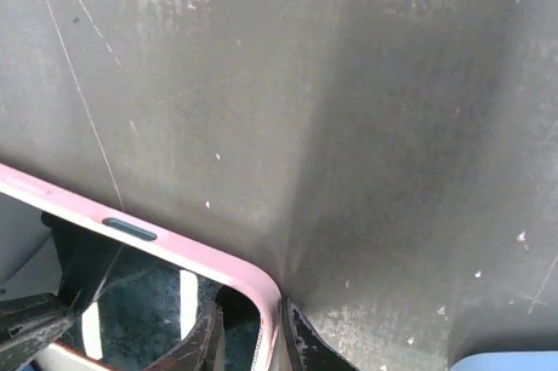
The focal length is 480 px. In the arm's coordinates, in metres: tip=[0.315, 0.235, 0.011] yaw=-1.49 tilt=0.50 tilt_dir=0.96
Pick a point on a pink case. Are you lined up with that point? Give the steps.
Pink case: at (232, 268)
Going straight down, the gripper lands at: (256, 309)
Gap right in the image ≈ -0.007 m
Gap up in the image ≈ 0.016 m
Image right, in the arm's axes = (cos(yaw), sin(yaw)) = (cos(-1.49), sin(-1.49)) = (0.081, -0.997)
Image up, in the arm's axes = (-sin(yaw), cos(yaw)) = (0.997, 0.081)
Move = gap right · image right + gap up · image up = -0.007 · (0.081, -0.997) + 0.016 · (0.997, 0.081) = (0.015, 0.008) m
Target = tip + move = (0.315, 0.235) + (0.015, 0.008) = (0.330, 0.243) m
Length of the move = √(0.015² + 0.008²) = 0.017 m
Lined up (within 0.02 m)? 0.017 < 0.02, so yes
